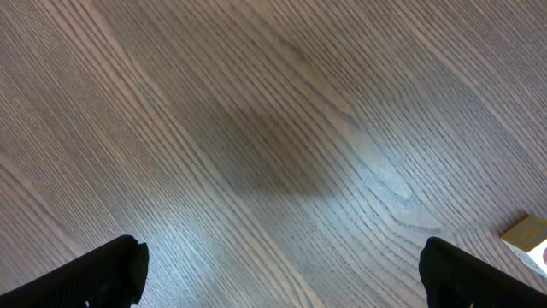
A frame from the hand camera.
range to the yellow cube from gripper tips:
0.226 meters
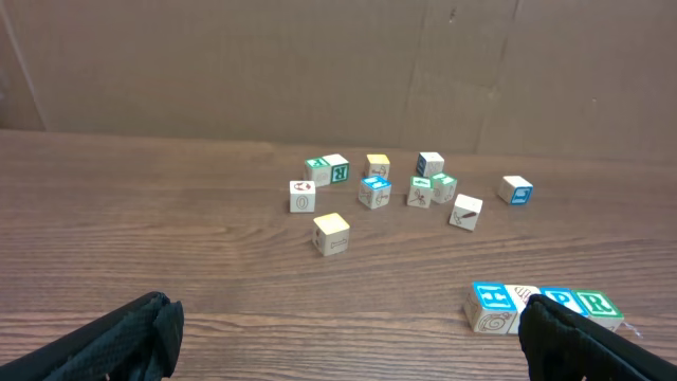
range to the wooden cube @ [332, 228] from gripper tips:
0.263 meters
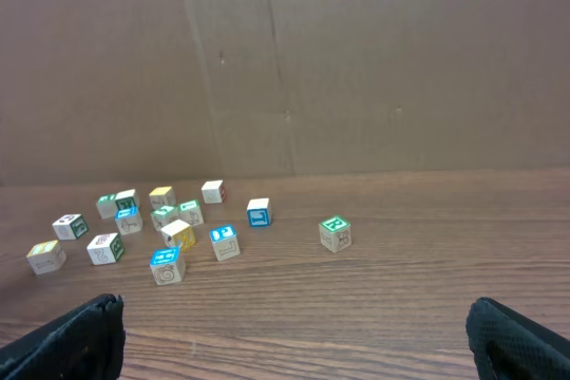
range to the blue-faced cube @ [168, 265] from gripper tips:
0.341 meters
